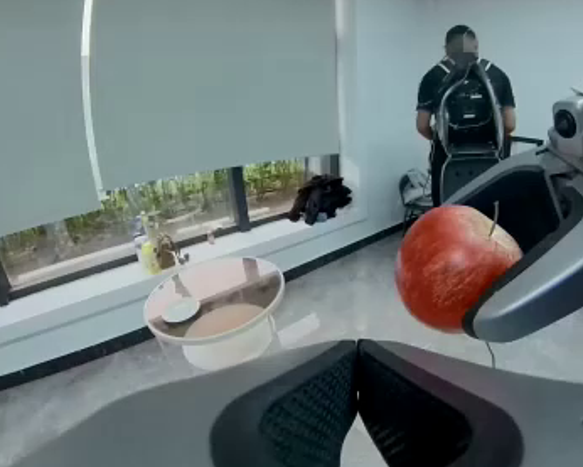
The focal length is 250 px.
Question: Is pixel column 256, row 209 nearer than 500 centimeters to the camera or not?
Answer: yes

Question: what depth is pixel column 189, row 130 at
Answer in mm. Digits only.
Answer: 1668

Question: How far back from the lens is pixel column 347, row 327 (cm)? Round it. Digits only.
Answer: 156

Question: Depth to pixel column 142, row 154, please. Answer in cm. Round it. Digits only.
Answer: 156

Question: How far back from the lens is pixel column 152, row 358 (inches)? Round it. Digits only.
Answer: 60

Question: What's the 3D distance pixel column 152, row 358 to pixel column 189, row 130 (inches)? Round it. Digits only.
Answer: 58

